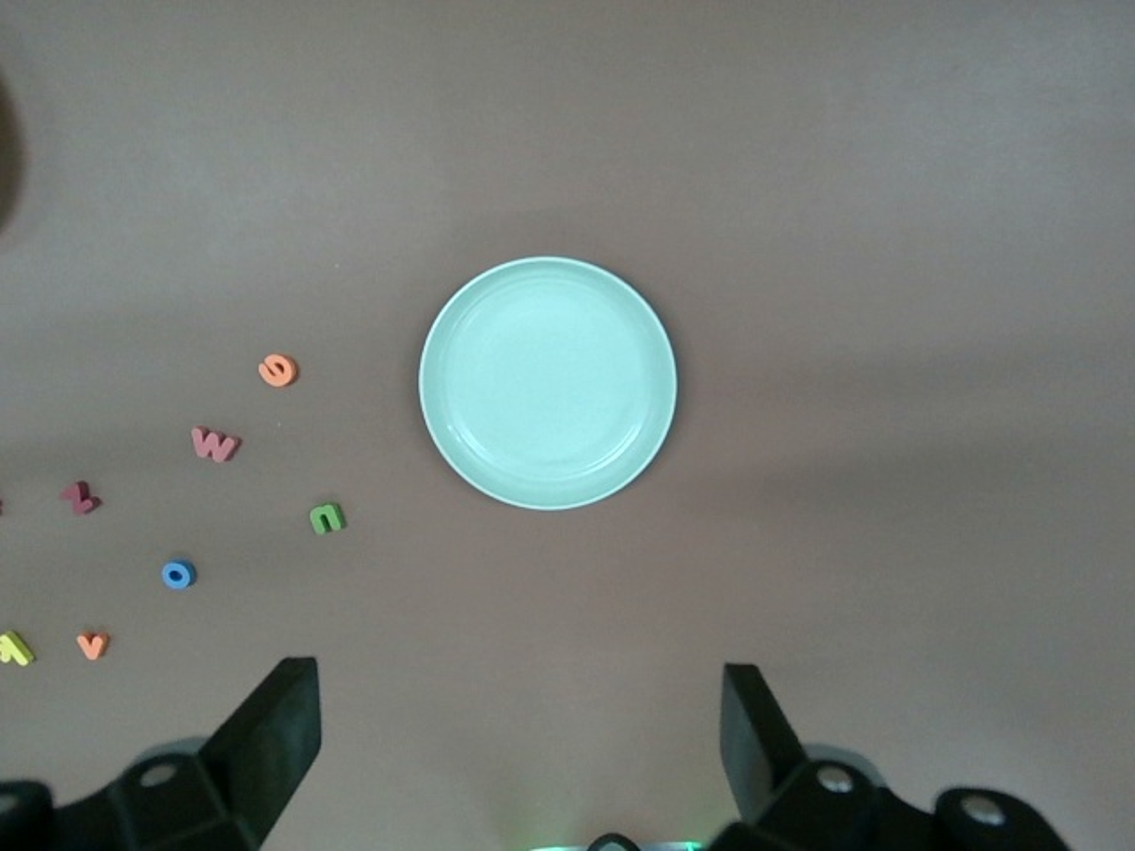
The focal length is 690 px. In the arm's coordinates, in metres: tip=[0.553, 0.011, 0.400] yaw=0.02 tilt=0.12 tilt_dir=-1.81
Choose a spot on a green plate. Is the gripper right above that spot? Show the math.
Green plate: pixel (547, 383)
Going straight down, the gripper lands at: (567, 391)
Offset right in the image ≈ -0.017 m
Offset up in the image ≈ 0.006 m
Image right, in the arm's axes = (cos(yaw), sin(yaw)) = (cos(0.02), sin(0.02)) = (1.000, 0.020)
Image up, in the arm's axes = (-sin(yaw), cos(yaw)) = (-0.020, 1.000)
Move = offset right × image right + offset up × image up = -0.017 × (1.000, 0.020) + 0.006 × (-0.020, 1.000) = (-0.017, 0.006) m
Target = tip + move = (0.553, 0.011) + (-0.017, 0.006) = (0.536, 0.017) m
Distance to move = √((-0.017)² + 0.006²) = 0.018 m
Lined up (within 0.02 m)? 0.018 < 0.02, so yes
